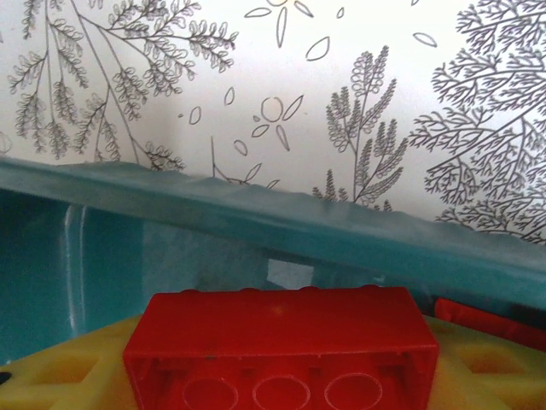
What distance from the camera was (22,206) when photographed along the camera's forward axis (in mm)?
121

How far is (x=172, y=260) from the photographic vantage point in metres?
0.136

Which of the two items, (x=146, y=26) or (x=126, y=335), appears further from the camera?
(x=146, y=26)

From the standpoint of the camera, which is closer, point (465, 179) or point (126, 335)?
point (126, 335)

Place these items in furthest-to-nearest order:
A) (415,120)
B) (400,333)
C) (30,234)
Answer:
1. (30,234)
2. (415,120)
3. (400,333)

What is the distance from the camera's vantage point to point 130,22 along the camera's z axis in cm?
11.8

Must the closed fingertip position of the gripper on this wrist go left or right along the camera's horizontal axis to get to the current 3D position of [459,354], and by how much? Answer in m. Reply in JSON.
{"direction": "right", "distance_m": 0.037}

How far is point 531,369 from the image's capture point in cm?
6.1

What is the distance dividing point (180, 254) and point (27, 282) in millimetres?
61

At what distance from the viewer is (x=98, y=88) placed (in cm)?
12.8

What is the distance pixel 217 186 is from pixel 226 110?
27 millimetres

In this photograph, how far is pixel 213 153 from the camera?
0.406 ft

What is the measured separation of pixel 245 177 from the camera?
0.404 ft

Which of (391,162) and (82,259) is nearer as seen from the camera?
(391,162)

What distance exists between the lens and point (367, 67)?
10.4 centimetres

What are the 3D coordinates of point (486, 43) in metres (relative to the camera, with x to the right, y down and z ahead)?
(0.061, -0.046, 0.094)

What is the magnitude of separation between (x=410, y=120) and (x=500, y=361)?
0.069 m

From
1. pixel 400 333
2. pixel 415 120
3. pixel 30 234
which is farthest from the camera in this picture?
pixel 30 234

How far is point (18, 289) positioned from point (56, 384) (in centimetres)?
9.4

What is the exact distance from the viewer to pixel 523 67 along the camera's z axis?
9.4 centimetres

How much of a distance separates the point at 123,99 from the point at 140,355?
3.90 inches

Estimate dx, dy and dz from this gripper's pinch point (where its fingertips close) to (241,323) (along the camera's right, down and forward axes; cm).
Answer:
(-0.8, -1.0, -2.2)

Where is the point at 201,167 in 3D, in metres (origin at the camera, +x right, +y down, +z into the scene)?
(-0.028, -0.014, 0.126)

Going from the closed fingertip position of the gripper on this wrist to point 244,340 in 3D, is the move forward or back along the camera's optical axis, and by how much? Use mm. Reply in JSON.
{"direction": "back", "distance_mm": 26}

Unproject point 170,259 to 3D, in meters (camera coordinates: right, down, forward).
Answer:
(-0.043, 0.022, 0.137)

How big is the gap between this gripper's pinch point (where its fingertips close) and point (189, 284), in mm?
58

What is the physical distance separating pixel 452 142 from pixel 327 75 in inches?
1.76
